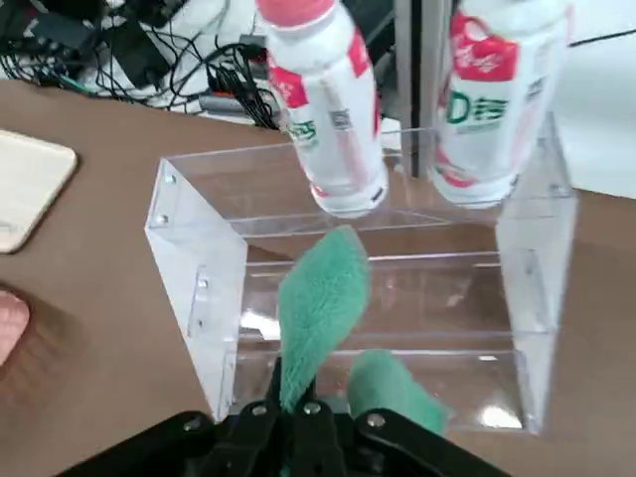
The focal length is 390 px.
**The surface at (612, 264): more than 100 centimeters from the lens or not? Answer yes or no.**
no

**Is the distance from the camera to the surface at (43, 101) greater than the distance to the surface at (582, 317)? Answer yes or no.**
yes

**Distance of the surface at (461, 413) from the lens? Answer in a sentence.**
Looking through the camera, the surface at (461, 413) is about 41.7 centimeters away.

